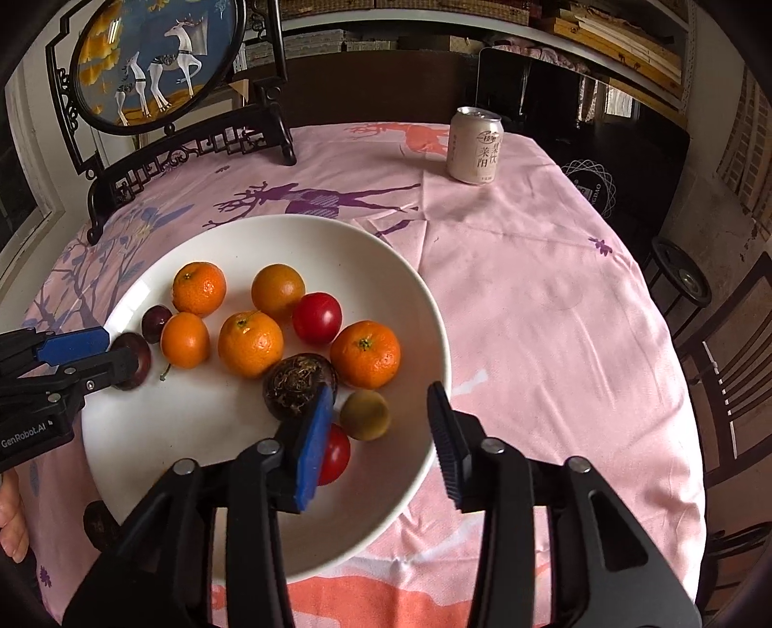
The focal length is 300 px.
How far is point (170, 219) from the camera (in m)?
0.30
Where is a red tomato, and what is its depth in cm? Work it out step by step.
Pixel: (317, 317)
Edge pixels: (317, 292), (317, 345)
Size in pixels = 345 − 292 = 53 px
Real size ≈ 3.1 cm
Depth = focal length × real size / size in pixels = 300 × 3.1 / 53 = 17.5 cm
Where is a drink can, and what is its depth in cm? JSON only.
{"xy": [475, 129], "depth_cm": 27.2}
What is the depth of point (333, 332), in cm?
17.3
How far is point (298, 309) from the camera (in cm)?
17.0
